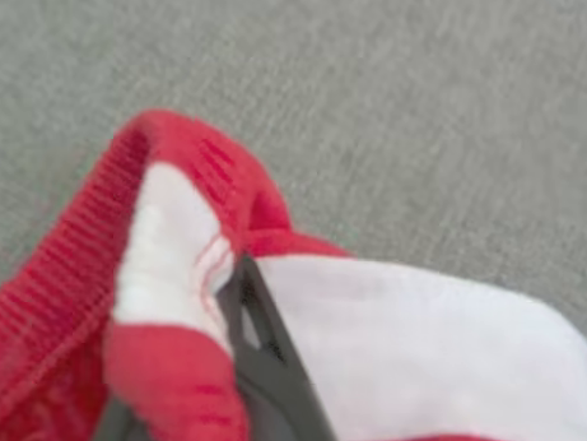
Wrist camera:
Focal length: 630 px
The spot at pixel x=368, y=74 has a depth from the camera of 15.3 cm.
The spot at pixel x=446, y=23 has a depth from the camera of 16.6 cm.
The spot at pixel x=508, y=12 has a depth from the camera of 17.5 cm.
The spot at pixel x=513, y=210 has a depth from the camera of 16.1 cm.
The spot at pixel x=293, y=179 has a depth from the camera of 13.9 cm.
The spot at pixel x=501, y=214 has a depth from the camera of 15.9 cm.
